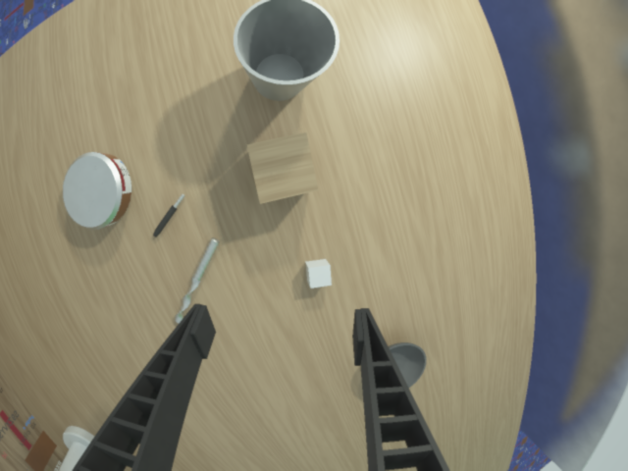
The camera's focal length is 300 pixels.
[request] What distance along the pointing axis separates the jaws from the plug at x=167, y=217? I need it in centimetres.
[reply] 17.6 cm
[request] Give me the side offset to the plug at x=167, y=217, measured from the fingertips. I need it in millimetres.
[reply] 156 mm to the left
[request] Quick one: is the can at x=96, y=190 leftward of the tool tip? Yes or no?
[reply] Yes
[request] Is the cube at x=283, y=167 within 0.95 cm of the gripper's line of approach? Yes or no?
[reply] No
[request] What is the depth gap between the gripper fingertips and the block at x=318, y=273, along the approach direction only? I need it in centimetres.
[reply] 17.2 cm
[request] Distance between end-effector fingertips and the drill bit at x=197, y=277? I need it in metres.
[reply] 0.227 m
